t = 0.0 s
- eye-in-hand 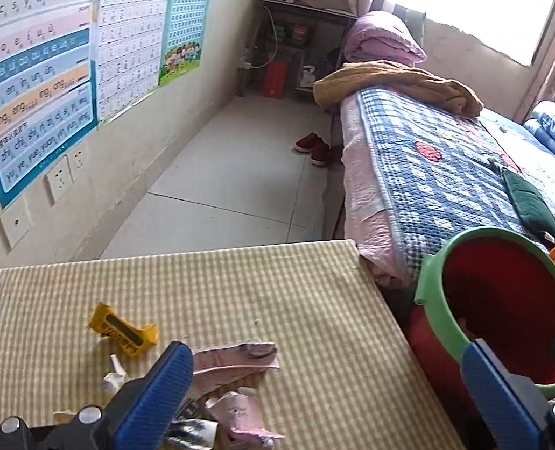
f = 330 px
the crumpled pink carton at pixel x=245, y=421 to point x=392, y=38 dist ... 81.8 in
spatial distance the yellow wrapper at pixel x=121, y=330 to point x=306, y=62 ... 96.5 in
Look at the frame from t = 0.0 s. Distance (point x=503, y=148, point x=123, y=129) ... 55.5 in
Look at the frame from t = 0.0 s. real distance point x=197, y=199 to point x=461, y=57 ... 92.4 in
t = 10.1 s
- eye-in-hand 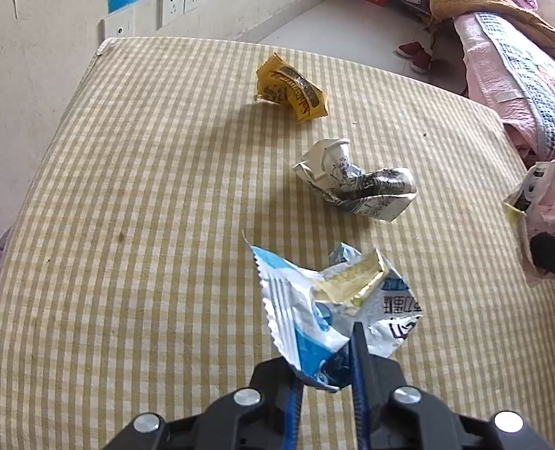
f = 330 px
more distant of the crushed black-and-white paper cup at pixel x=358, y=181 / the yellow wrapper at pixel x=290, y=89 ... the yellow wrapper
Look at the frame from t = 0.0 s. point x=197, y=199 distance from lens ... 50.0 in
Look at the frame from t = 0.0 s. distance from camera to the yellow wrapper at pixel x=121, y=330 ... 11.8 in
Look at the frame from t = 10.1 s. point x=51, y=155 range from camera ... 8.9 in
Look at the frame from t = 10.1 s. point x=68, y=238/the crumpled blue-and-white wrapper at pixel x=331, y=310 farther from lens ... point x=68, y=238
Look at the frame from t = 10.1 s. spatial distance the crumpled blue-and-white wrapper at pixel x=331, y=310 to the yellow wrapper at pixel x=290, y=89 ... 8.4 in
